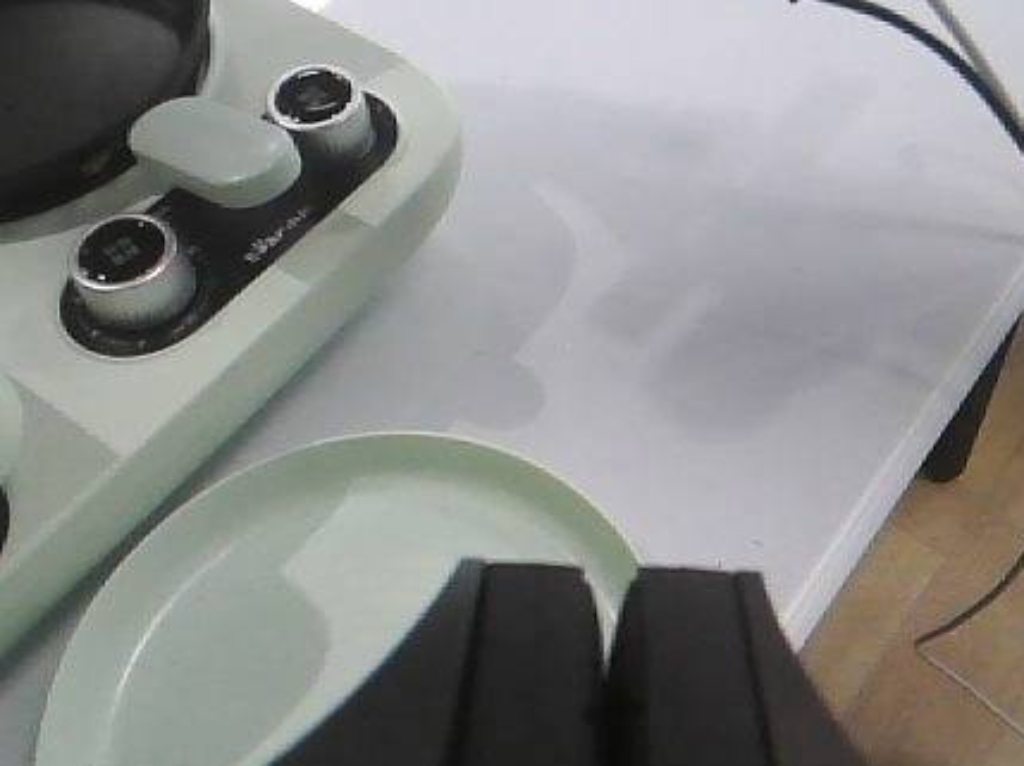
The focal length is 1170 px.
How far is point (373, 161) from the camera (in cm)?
40.9
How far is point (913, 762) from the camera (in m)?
1.137
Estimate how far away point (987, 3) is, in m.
0.546
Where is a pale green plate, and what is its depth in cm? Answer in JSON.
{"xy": [263, 600], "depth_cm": 37.6}
